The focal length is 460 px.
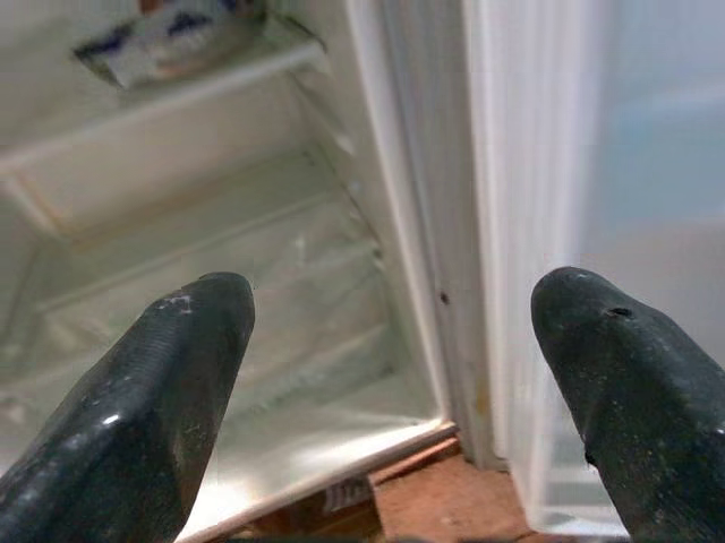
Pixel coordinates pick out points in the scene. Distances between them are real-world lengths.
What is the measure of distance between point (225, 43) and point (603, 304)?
0.32 metres

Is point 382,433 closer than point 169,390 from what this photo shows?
No

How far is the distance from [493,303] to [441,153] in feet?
0.31

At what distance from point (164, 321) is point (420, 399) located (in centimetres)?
48.0

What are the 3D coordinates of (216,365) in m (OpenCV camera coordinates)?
(-0.025, 0.016, 0.078)

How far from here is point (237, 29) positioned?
12.59 inches

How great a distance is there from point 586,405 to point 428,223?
0.21m

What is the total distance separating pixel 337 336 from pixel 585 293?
1.422 ft

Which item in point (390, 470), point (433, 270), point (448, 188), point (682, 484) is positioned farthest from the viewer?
point (390, 470)

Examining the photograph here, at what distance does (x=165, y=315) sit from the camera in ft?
0.24

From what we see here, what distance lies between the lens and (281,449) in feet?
1.76

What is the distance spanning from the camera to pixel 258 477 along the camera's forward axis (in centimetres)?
52.0

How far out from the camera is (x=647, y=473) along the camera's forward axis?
0.218 ft

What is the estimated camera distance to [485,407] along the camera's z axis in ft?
1.32

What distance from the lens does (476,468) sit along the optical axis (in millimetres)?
509

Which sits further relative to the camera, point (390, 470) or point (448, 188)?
point (390, 470)

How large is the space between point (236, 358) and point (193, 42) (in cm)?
29.3

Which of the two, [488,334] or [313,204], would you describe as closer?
[488,334]

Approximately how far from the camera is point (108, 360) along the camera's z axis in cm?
6.4

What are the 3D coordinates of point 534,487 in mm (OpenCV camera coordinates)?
(117, 149, 319)

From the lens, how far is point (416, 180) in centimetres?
27.0

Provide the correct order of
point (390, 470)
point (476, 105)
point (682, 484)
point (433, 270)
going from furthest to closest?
point (390, 470) → point (433, 270) → point (476, 105) → point (682, 484)

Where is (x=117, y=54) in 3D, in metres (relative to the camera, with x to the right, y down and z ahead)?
(-0.161, -0.142, 0.303)
